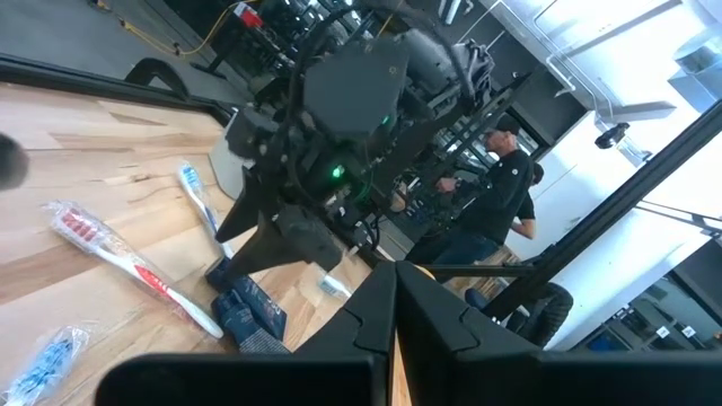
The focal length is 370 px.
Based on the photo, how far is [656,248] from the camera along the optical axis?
13.161ft

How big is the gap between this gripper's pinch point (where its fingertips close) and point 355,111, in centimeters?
17.1

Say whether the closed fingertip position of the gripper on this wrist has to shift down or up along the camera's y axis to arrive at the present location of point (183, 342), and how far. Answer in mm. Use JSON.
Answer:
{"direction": "down", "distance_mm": 91}

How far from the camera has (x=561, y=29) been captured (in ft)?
13.608

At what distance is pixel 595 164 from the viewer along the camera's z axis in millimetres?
4783

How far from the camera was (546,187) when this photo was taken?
493.4 cm

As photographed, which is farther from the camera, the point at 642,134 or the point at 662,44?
the point at 642,134

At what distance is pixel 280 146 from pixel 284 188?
44 mm

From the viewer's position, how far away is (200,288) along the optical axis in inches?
14.01

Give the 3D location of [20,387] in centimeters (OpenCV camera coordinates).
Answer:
(-18.1, 9.6, 19.2)

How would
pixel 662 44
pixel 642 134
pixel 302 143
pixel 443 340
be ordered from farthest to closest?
pixel 642 134, pixel 662 44, pixel 302 143, pixel 443 340

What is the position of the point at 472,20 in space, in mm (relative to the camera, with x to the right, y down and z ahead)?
(1446, -2471, 4829)

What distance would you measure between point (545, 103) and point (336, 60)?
549.2cm

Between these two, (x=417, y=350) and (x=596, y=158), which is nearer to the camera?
(x=417, y=350)

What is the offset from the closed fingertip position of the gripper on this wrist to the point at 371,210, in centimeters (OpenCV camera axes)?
(0.7, -1.1, 66.6)

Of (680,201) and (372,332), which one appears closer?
(372,332)

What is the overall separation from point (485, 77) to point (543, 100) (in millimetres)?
5174

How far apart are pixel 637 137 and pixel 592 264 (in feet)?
5.209

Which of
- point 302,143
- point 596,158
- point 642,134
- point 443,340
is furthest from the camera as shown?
point 596,158

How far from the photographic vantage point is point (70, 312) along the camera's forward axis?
246mm

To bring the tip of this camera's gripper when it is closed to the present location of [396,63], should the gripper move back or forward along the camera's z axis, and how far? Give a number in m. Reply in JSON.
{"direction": "forward", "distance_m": 0.152}

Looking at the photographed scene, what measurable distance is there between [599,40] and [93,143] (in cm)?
469.7

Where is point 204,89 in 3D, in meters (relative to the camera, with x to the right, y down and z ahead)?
(-1.674, -1.234, 3.834)

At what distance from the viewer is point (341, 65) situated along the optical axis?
26.1 centimetres

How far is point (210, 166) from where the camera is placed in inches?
22.73

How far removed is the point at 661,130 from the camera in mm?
3904

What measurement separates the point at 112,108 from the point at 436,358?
1.876 feet
